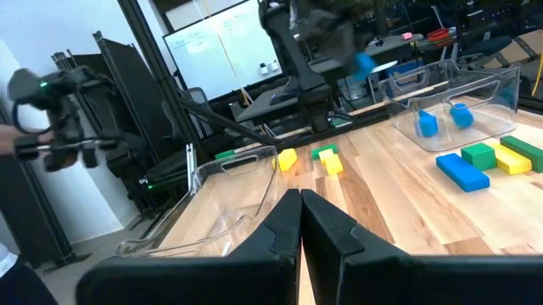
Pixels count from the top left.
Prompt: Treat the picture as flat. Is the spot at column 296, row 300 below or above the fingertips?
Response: In the picture, the spot at column 296, row 300 is below the fingertips.

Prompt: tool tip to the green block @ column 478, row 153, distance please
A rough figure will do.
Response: About 15 inches from the green block @ column 478, row 153.

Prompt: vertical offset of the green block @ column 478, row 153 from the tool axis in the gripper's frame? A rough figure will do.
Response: Go 3 inches down.

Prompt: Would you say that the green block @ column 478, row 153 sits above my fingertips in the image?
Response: Yes.

